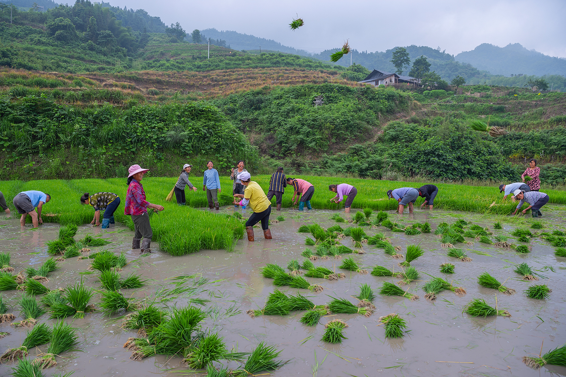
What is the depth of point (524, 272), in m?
4.594
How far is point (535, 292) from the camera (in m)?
3.873
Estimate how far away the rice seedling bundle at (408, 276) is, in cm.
443.4
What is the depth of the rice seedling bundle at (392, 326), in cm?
308.8
